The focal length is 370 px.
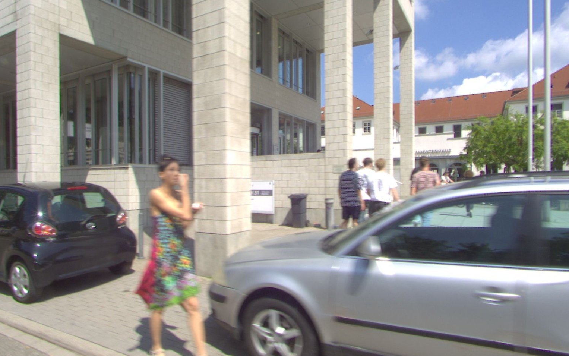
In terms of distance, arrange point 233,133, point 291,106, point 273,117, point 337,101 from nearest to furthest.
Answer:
point 233,133 → point 337,101 → point 273,117 → point 291,106

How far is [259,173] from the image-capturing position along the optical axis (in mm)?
11536

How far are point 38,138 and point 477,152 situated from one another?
23373mm

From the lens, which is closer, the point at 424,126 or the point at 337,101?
the point at 337,101

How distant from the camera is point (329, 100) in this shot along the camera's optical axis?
1046 centimetres

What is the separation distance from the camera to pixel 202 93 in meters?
5.54

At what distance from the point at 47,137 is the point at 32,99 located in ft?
2.79

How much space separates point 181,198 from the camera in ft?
9.70

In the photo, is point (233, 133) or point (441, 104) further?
point (441, 104)

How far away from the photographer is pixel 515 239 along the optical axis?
2423 mm

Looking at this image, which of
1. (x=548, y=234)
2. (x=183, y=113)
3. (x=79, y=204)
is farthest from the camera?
(x=183, y=113)

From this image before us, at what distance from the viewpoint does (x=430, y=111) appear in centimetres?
6960

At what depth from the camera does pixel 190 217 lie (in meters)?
2.94

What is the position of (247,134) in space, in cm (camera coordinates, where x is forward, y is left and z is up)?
(579, 58, 66)

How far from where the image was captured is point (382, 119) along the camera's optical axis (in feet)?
49.8

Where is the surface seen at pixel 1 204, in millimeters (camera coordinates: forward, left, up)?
(4774, 3893, -342)

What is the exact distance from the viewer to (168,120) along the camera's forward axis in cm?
1188

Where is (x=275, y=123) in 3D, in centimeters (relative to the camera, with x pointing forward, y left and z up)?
(1775, 49, 254)

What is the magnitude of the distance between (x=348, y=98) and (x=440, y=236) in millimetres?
7210

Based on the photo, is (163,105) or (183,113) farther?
(183,113)

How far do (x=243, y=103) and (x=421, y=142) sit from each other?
142 ft

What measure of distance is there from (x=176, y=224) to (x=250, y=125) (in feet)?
10.3

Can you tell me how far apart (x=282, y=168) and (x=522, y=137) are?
56.6 ft
